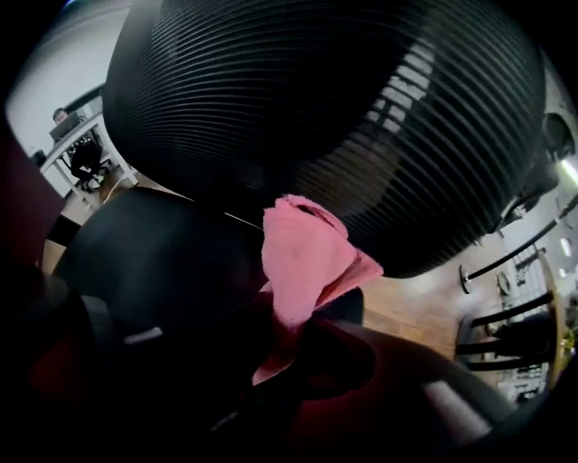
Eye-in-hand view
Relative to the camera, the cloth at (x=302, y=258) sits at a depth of 9 centimeters.
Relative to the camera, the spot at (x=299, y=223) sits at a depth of 9 centimeters.
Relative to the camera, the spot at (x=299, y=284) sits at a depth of 9 centimeters.
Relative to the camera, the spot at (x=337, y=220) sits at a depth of 9 centimeters.
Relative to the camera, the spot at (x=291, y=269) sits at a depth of 9 centimeters.
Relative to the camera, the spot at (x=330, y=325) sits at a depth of 7 centimeters.
